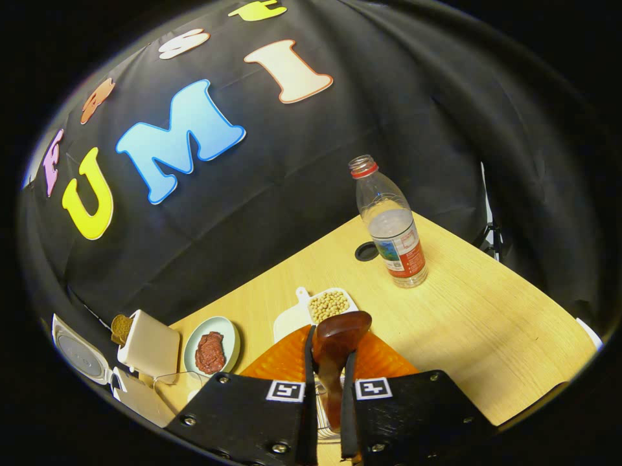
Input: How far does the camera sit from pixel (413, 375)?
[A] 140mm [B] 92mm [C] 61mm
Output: C
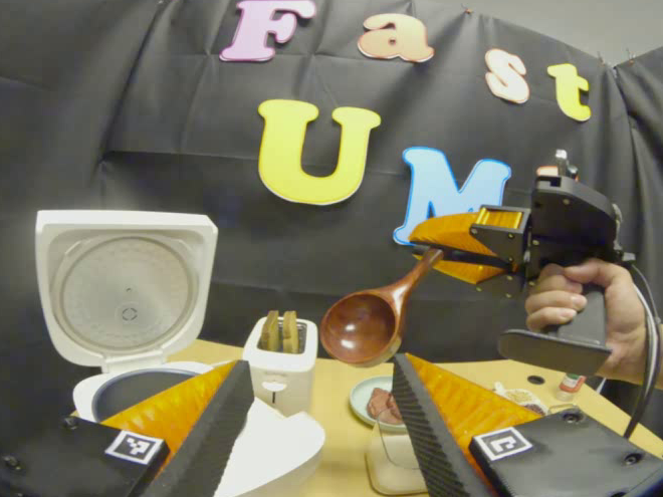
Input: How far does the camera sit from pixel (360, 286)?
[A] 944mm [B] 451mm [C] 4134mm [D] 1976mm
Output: A
